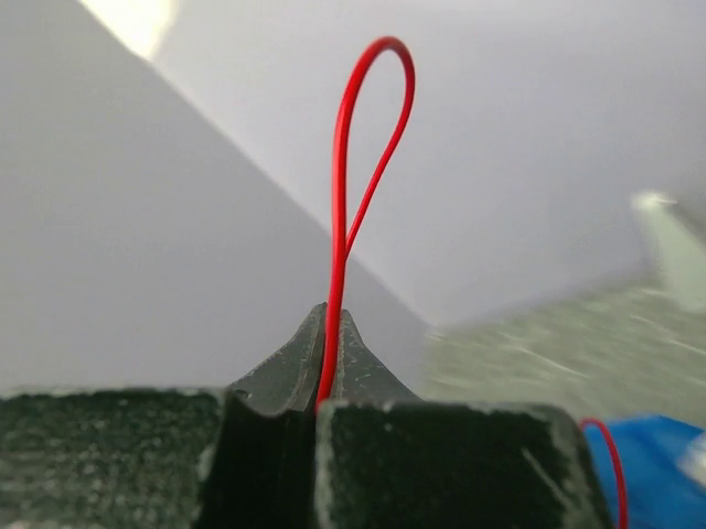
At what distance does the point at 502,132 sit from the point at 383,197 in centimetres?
26.3

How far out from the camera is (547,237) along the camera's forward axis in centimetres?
81.2

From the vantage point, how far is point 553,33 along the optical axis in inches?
23.27

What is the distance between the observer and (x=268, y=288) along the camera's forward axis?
2.702 ft

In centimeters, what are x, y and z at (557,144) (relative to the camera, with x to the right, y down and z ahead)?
(33.2, -19.7, 69.0)

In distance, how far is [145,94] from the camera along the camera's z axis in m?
0.783

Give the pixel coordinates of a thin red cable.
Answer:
(342, 198)

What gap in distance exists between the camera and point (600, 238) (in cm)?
77.7

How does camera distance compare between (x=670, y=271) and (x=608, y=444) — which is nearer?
(x=608, y=444)

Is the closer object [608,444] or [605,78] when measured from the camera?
[608,444]

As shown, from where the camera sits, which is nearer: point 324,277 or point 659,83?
point 659,83

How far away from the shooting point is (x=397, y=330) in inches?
40.34

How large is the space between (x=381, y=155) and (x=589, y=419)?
1.835 ft

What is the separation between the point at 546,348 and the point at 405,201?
388mm

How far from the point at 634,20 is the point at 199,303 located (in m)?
0.747

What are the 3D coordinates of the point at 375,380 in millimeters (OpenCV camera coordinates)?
(5, 22, 85)

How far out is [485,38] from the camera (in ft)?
2.043

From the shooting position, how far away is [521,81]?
2.117 ft
